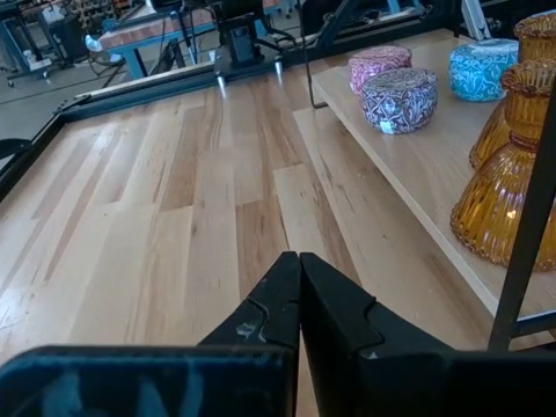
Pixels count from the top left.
pixel (74, 35) camera range:
473 centimetres.
pixel (46, 300)–pixel (513, 163) distance:
36 centimetres.
depth to pixel (238, 80):
69 centimetres.
pixel (513, 163) z distance from camera:
19 centimetres.
